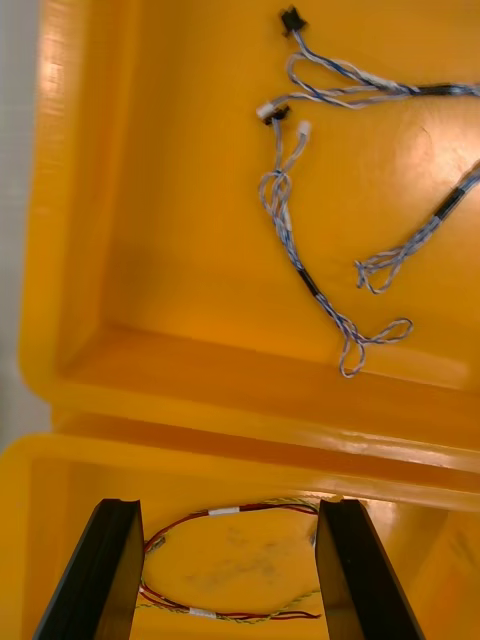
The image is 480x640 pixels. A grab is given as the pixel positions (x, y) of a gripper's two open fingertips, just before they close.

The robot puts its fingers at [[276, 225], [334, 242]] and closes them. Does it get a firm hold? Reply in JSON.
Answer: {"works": false, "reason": "misses"}

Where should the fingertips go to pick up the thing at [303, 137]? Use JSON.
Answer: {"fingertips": [[275, 134], [322, 148]]}

